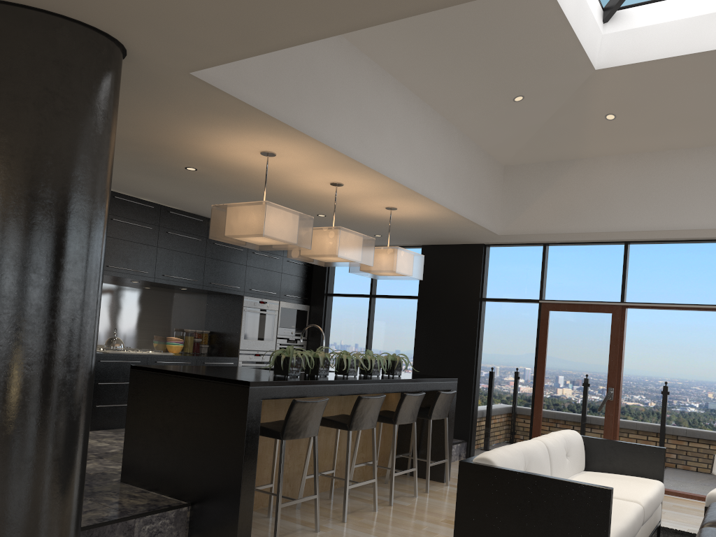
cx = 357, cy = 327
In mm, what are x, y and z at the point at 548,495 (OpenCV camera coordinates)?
(982, 864, 3181)

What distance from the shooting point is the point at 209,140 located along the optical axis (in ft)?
14.7

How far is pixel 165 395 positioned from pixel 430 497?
2657 mm

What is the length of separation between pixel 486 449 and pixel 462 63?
4.66 metres

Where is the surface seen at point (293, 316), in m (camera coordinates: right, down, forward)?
(-0.94, -0.16, 9.00)

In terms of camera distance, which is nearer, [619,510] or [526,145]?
[619,510]

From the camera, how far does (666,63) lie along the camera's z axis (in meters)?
5.20

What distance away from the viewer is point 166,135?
4435 millimetres

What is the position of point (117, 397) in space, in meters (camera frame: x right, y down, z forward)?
(-2.58, 0.75, 6.62)

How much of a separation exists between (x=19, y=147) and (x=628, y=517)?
3.61m

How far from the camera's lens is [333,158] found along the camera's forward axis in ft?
15.3

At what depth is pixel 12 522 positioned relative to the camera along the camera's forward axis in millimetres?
2748

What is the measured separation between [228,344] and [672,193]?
551 centimetres

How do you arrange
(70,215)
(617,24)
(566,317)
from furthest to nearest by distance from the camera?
(566,317) > (617,24) > (70,215)

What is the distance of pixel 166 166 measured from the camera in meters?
5.31

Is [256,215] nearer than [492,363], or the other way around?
[256,215]

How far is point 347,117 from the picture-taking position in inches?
180

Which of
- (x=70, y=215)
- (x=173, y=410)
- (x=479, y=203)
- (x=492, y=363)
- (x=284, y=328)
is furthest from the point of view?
(x=284, y=328)

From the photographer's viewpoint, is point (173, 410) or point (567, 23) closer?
point (173, 410)

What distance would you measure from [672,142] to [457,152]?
7.02ft

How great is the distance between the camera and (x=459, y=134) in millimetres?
6162

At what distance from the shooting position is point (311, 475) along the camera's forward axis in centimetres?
498

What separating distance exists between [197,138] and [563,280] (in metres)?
4.71
